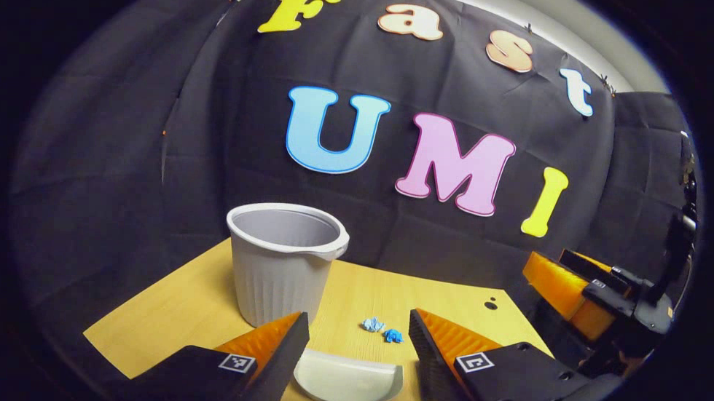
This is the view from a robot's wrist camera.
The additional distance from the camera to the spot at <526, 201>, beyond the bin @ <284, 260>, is 28.0 cm.
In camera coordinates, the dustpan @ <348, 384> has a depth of 25.4 cm.
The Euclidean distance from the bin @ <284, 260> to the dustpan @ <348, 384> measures 25.1 cm.
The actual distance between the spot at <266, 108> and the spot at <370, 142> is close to 32.2 cm.
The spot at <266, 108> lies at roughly 58.9 cm from the camera.
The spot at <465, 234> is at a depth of 61.6 cm.
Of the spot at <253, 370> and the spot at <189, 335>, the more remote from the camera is the spot at <189, 335>.
